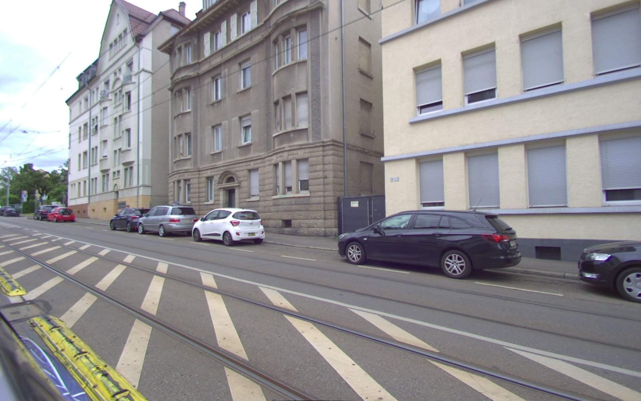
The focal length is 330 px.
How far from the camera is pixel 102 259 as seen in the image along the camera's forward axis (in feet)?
30.2

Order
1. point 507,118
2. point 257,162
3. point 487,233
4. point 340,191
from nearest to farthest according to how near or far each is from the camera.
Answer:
point 487,233 < point 507,118 < point 340,191 < point 257,162

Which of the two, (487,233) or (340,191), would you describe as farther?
(340,191)

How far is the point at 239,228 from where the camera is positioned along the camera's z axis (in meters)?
13.0

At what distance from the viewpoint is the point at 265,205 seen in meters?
18.0

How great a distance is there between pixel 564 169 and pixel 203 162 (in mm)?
19487

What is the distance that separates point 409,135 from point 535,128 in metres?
3.87

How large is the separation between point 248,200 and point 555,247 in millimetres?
14399

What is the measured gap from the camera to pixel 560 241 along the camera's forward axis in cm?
921

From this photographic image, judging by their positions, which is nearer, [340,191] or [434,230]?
[434,230]

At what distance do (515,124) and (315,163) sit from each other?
8.17m

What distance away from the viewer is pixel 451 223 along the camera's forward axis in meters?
7.39

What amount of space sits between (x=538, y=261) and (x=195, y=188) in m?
20.0

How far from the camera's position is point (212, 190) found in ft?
72.6

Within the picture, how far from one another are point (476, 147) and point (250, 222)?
28.5 feet

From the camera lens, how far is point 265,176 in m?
18.0

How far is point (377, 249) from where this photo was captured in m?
8.42

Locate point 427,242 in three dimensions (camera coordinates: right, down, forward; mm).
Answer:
(2549, 939, 7565)

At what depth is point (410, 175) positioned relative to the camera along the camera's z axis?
12.1 m

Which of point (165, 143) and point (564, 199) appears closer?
point (564, 199)

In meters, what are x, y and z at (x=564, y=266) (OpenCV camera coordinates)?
(5.76, 1.51, 7.71)

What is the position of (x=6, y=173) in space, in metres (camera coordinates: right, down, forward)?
(-70.77, -5.68, 76.19)

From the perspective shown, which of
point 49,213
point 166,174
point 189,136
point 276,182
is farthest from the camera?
point 49,213
